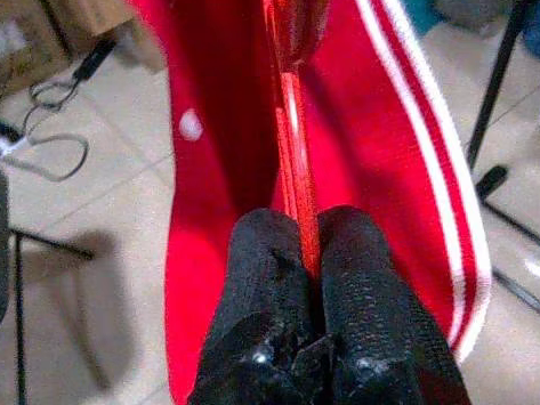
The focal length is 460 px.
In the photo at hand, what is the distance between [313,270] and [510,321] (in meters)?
0.91

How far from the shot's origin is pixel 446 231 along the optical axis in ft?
0.37

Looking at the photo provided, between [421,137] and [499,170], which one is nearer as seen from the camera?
[421,137]

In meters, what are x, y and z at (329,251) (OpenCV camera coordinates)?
(0.010, 0.008, 0.076)

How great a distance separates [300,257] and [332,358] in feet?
0.07

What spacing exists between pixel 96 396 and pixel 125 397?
6.2 centimetres

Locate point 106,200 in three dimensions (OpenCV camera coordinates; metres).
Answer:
(-0.419, -0.006, 1.196)

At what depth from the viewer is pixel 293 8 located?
0.237 feet

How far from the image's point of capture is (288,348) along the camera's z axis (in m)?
0.06

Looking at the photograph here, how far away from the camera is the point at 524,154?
1.10 m

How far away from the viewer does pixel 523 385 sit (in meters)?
0.78

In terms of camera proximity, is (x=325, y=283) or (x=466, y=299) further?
(x=466, y=299)

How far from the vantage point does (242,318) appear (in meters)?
0.07

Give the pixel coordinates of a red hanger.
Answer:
(295,124)

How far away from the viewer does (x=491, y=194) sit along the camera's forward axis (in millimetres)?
1034

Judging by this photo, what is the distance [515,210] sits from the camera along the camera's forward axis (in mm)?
996

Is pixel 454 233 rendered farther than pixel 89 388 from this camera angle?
No

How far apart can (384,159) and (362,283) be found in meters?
0.06
